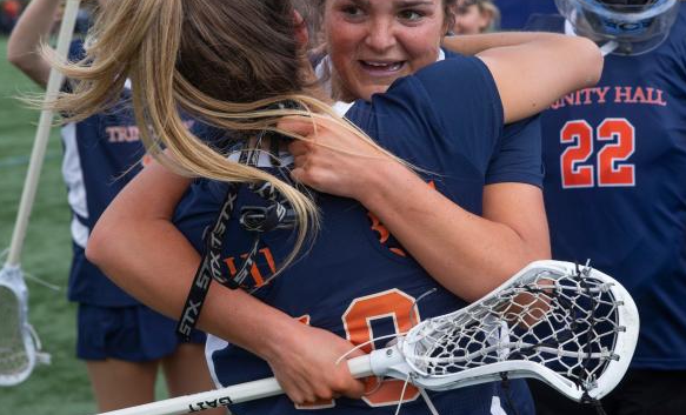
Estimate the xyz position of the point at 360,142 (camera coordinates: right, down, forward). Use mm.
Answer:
(31, -114, 1870)

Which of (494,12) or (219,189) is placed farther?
(494,12)

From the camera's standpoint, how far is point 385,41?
7.29ft

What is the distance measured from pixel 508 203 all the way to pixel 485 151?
0.12 m

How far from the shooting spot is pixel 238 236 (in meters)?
1.96

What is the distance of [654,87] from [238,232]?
1.22 meters

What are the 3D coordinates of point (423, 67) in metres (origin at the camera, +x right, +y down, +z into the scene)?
(0.16, -0.28, 2.08)

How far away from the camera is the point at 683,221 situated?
8.67 ft

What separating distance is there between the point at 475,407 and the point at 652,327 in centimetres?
83

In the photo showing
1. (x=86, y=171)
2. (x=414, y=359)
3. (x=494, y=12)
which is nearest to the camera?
(x=414, y=359)

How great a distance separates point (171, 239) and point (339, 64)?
0.58 meters

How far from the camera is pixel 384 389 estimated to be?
1.95 metres

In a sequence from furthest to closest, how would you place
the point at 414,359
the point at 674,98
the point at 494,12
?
1. the point at 494,12
2. the point at 674,98
3. the point at 414,359

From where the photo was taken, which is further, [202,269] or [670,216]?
[670,216]

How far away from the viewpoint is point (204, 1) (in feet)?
6.17

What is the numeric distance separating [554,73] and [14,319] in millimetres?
2700

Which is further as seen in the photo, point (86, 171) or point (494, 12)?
point (494, 12)

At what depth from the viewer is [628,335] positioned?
6.01 feet

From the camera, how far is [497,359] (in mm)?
1944

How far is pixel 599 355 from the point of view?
1850 mm

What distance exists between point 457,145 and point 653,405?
1.07 metres

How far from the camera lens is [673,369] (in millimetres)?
2630

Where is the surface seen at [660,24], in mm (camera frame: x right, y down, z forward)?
(796, -459, 2618)
